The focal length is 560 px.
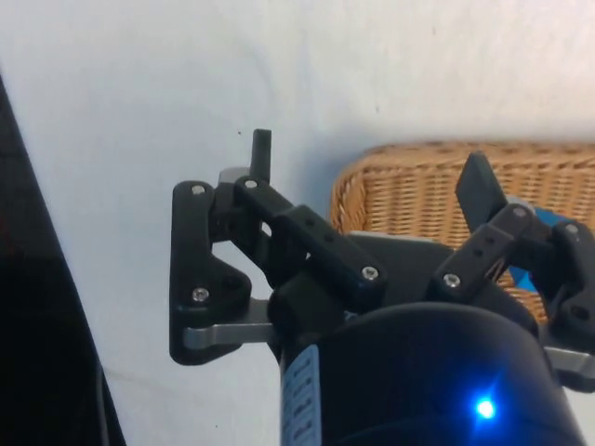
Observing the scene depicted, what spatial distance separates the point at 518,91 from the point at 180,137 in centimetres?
26.7

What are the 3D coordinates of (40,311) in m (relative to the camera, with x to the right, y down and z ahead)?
(-0.652, 0.198, 1.435)

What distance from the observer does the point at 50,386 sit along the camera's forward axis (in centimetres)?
122.8

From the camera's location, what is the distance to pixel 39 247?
1536 mm

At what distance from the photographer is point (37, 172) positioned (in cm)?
49.1

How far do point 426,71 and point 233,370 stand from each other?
0.39m

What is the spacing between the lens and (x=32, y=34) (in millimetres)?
420

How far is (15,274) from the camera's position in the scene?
154.0cm

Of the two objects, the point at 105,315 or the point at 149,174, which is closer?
the point at 149,174

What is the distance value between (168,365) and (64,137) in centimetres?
28.8

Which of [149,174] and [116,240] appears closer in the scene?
[149,174]

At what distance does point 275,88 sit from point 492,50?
162 mm

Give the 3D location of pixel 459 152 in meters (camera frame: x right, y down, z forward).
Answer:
(0.118, -0.059, 0.417)

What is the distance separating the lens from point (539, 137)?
0.46 meters

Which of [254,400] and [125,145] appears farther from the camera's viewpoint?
[254,400]

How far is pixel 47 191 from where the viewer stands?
502 mm

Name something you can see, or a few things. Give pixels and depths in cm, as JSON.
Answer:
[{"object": "basket", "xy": [418, 190], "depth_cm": 47.3}]

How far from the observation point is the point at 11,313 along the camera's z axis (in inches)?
56.52
